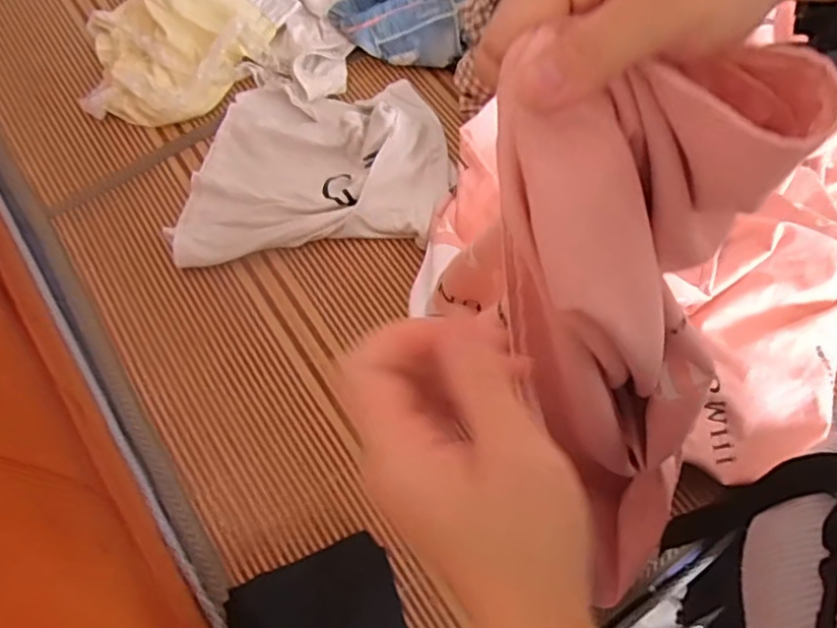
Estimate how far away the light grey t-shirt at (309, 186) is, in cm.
92.8
